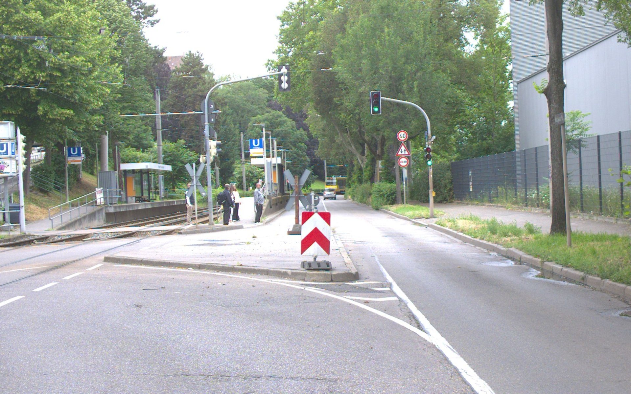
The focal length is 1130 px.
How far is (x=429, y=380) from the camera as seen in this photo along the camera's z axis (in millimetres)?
9176

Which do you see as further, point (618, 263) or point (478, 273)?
point (478, 273)

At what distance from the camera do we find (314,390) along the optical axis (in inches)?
341

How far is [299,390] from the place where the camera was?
8663 mm

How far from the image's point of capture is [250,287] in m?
17.1

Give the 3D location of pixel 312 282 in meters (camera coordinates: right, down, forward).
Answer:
(-0.01, 1.48, 18.74)

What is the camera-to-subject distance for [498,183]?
57832mm

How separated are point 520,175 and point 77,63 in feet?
71.3

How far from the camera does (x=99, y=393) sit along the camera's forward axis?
846 centimetres

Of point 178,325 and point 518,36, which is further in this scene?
point 518,36

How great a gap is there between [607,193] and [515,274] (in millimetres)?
16304

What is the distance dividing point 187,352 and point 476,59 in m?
62.7

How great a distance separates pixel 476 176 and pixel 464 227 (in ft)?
103

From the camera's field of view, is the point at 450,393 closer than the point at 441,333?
Yes

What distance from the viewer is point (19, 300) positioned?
15481 mm

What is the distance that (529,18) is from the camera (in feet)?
220

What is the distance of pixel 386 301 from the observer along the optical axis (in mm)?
15281

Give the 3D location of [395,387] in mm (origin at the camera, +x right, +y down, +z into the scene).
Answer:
(639, 1515, 8801)

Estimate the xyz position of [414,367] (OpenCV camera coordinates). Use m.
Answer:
(0.88, 1.51, 9.78)

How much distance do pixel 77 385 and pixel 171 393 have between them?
32.1 inches

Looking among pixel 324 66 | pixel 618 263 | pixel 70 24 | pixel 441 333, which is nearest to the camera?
pixel 441 333

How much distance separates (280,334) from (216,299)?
3.62 metres

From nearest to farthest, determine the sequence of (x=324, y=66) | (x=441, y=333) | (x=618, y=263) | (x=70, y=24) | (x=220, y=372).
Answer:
(x=220, y=372)
(x=441, y=333)
(x=618, y=263)
(x=70, y=24)
(x=324, y=66)
